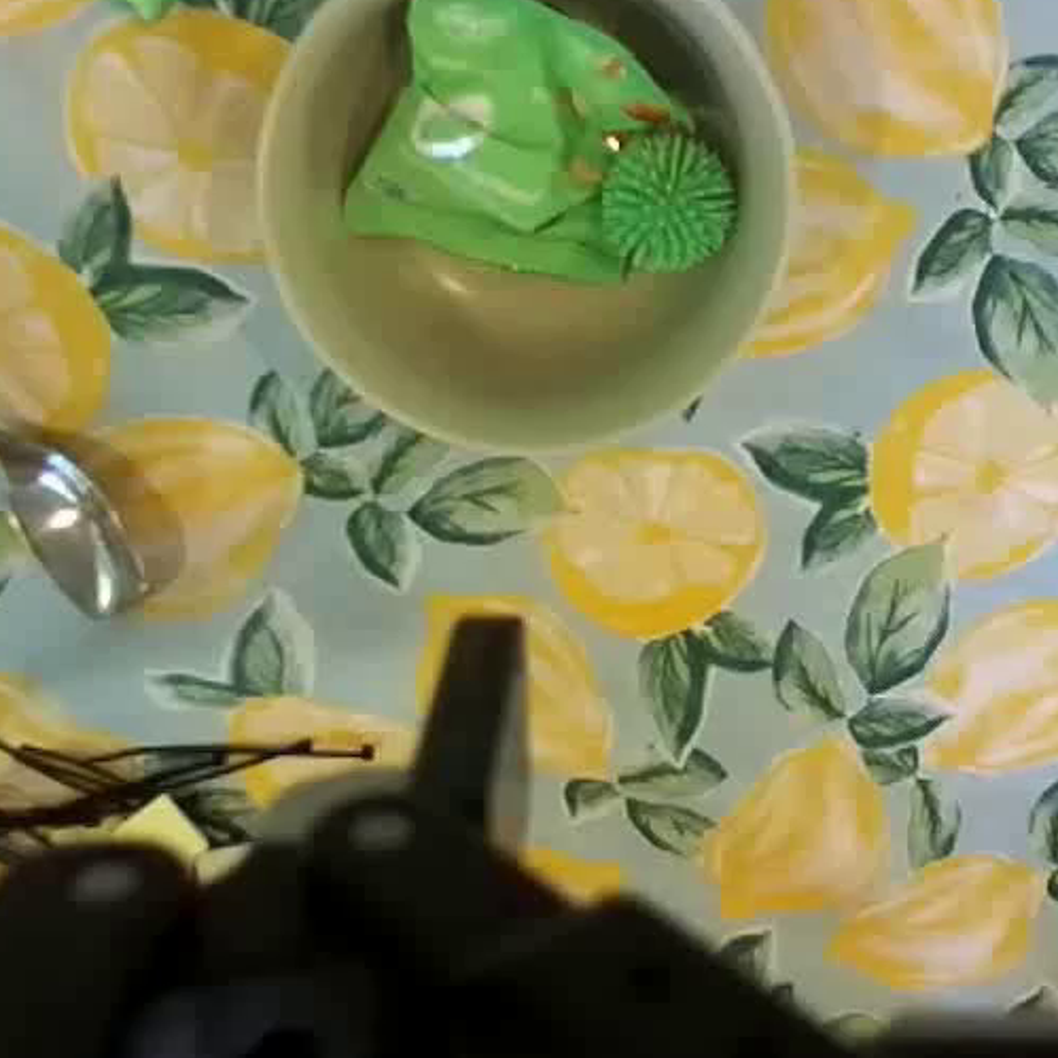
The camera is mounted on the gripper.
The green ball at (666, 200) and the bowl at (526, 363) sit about 0.071 meters from each other.
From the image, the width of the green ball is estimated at 0.039 meters.
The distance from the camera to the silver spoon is 0.495 meters.
